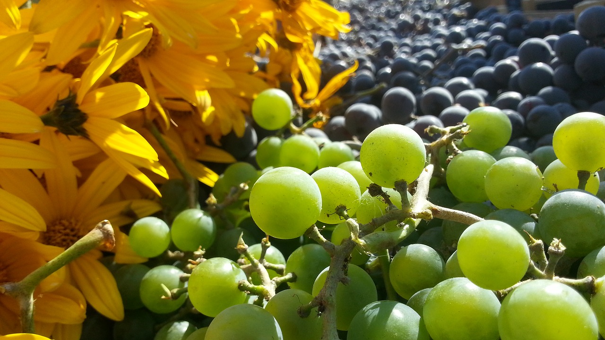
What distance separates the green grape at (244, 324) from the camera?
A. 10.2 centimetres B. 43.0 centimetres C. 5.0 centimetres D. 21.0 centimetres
A. 10.2 centimetres
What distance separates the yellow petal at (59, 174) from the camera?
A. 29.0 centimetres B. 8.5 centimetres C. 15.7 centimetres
C. 15.7 centimetres
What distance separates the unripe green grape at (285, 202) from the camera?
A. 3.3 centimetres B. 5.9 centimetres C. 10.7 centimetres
C. 10.7 centimetres
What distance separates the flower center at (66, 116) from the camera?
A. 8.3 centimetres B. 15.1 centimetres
B. 15.1 centimetres
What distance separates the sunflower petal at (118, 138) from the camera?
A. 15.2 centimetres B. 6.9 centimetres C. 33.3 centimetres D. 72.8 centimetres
A. 15.2 centimetres
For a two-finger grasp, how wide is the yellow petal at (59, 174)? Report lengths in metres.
0.010 metres
